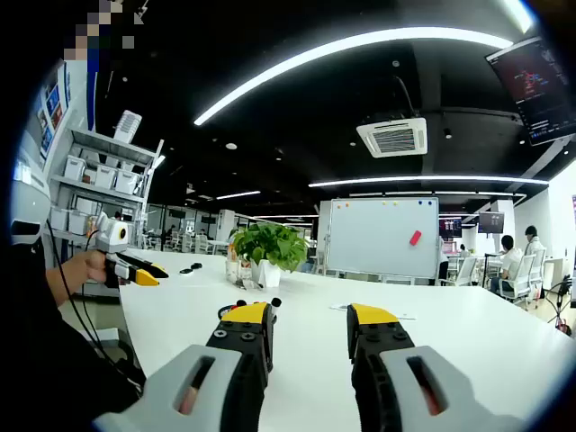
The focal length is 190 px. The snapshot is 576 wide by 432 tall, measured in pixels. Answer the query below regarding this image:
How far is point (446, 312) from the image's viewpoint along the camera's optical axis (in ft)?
1.444

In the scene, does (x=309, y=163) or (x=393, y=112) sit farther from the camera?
(x=309, y=163)

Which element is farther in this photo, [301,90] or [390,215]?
[301,90]

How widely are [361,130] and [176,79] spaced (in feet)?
8.799

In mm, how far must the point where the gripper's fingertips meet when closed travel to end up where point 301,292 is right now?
717

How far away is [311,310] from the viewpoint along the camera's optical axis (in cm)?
55.3

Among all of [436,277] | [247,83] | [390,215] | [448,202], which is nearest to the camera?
[436,277]

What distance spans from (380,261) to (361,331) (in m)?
1.396

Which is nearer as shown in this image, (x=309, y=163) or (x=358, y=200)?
(x=358, y=200)

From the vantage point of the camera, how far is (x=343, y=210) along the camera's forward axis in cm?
156.8

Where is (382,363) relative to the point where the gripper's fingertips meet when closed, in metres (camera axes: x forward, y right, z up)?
(-0.073, 0.021, -0.002)

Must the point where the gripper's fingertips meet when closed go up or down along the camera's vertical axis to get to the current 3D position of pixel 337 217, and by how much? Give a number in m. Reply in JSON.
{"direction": "up", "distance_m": 0.075}

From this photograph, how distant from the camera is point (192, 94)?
198.8cm

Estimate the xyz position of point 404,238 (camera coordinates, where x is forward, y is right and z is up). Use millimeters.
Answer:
(1253, 759, -143)

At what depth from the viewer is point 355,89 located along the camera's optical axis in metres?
1.867

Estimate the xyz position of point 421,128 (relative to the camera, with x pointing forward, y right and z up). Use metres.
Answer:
(1.887, 1.551, 1.185)

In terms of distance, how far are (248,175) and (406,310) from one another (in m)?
4.288

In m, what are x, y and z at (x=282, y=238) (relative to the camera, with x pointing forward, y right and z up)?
(0.809, -0.084, -0.083)

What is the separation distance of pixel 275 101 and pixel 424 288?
2.656 meters

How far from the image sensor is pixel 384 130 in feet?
7.070

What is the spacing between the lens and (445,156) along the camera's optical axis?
2.687 meters

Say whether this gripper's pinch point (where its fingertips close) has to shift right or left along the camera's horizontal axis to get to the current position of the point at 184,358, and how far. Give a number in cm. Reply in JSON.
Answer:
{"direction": "left", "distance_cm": 5.3}

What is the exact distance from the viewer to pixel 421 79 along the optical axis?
4.589ft

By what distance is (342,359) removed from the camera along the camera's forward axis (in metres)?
0.273

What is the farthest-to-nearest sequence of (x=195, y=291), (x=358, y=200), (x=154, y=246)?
(x=154, y=246), (x=358, y=200), (x=195, y=291)

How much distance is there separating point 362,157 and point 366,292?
310.3cm

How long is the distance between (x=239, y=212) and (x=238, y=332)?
19.415ft
